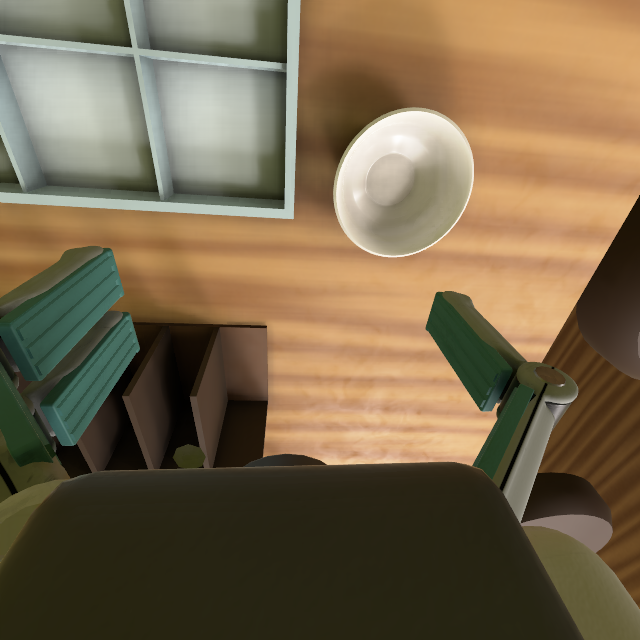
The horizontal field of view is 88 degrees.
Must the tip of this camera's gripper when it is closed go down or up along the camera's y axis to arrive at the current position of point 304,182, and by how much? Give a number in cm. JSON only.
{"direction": "up", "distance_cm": 10.7}

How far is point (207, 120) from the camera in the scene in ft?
0.773

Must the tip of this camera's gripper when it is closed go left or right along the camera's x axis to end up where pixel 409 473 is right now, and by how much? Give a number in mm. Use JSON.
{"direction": "right", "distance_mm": 20}

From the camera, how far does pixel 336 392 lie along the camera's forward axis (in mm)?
404

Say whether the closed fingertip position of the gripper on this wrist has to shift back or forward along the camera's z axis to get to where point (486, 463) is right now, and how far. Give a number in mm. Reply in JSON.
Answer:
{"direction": "back", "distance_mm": 65}

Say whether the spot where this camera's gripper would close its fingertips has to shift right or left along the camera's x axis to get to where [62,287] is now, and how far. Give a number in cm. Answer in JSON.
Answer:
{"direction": "left", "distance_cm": 5.7}

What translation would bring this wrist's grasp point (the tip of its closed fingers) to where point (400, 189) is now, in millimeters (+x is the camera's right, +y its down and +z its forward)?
(80, -102, 137)

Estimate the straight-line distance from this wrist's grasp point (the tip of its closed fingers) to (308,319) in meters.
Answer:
0.210

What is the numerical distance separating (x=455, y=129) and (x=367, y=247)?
94 mm

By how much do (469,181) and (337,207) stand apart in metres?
0.095

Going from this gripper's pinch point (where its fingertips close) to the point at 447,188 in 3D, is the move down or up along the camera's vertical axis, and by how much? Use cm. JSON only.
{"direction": "up", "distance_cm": 9.6}

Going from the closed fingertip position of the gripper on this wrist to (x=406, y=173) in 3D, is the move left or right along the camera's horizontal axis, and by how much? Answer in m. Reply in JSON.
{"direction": "right", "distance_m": 0.083}

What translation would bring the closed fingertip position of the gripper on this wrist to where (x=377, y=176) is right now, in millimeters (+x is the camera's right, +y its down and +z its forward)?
(60, -109, 130)

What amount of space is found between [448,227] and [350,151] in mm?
94

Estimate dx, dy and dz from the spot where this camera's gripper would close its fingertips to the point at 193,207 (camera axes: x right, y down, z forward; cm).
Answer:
(-8.0, -7.8, 11.0)

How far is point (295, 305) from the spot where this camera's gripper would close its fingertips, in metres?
0.200

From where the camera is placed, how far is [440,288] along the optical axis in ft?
1.087

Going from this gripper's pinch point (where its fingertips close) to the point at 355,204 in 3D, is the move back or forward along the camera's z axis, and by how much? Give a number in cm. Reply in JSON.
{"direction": "forward", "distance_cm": 13.4}

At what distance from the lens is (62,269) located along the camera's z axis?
95mm

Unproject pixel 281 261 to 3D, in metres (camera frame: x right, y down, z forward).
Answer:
(-0.036, -0.054, 0.304)
